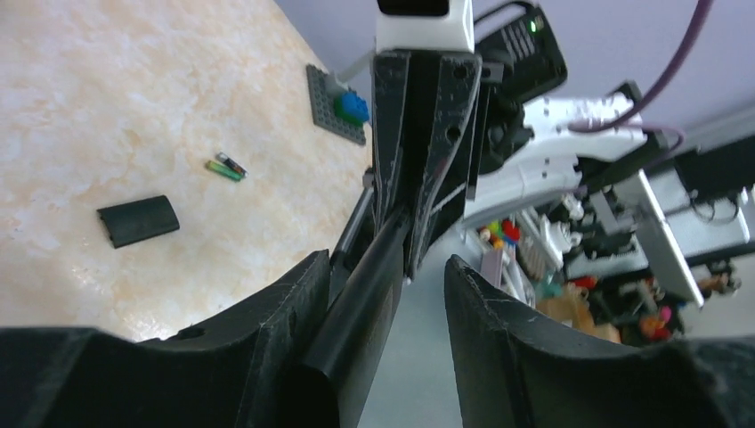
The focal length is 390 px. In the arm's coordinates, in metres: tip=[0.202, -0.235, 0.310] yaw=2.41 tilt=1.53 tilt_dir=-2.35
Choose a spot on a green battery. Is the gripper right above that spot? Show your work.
Green battery: at (218, 168)
Spot straight below the gripper: (106, 382)
Error right in the picture ≈ 0.025 m
Error up in the picture ≈ 0.245 m
Picture right, in the arm's axes = (cos(yaw), sin(yaw)) = (cos(2.41), sin(2.41)) = (-0.744, 0.668)
Picture up, in the arm's axes = (-sin(yaw), cos(yaw)) = (-0.668, -0.744)
Move = error right * picture right + error up * picture up = 0.025 * (-0.744, 0.668) + 0.245 * (-0.668, -0.744) = (-0.182, -0.166) m
Target = tip + move = (0.202, -0.235) + (-0.182, -0.166) = (0.020, -0.401) m
Distance to move = sqrt((-0.182)^2 + (-0.166)^2) = 0.246 m
Lined up (within 0.02 m)? 0.246 >= 0.02, so no
